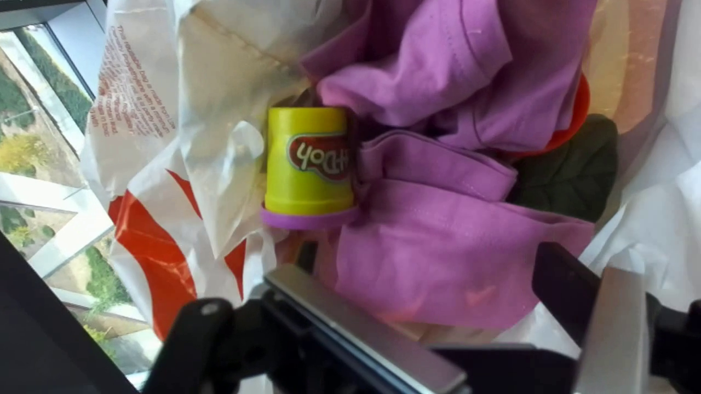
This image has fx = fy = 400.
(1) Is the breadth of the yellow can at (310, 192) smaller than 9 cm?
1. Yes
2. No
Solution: 1
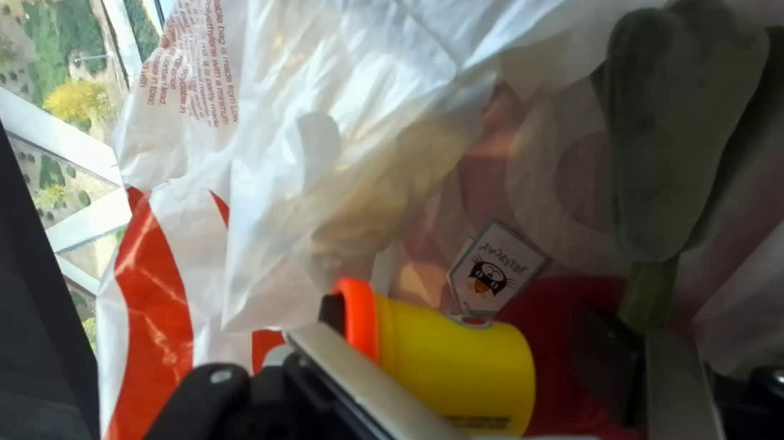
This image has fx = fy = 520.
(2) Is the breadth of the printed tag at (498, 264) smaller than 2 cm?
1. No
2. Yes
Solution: 1
